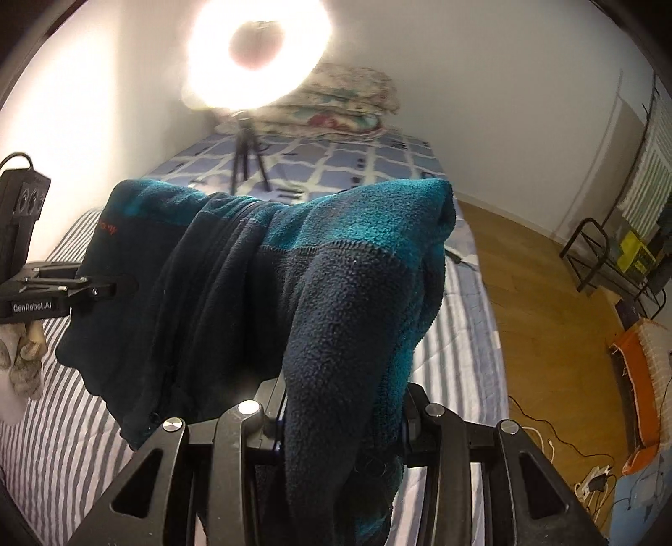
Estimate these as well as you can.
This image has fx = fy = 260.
pixel of the tripod: [244, 134]
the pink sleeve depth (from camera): no pink sleeve visible
sensor-to-spot at pixel [121, 221] distance: 5 inches
